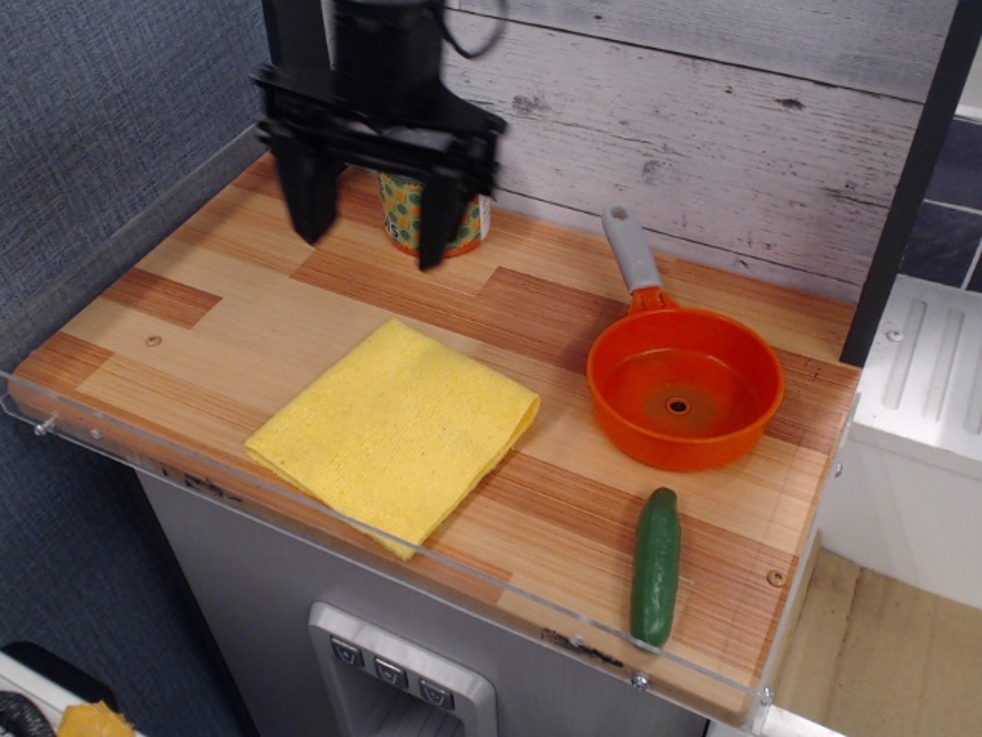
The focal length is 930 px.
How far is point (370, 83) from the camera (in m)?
0.34
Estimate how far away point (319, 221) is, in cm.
39.8
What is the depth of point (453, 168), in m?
0.35
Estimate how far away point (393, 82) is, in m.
0.34
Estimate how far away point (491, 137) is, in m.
0.34
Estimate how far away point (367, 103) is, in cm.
34.5
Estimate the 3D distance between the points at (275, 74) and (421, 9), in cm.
6.7
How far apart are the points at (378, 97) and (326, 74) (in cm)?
3.9
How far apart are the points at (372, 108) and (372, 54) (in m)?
0.02
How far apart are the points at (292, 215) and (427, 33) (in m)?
0.09
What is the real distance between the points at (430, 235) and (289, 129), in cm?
6.8
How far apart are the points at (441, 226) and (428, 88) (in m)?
0.05
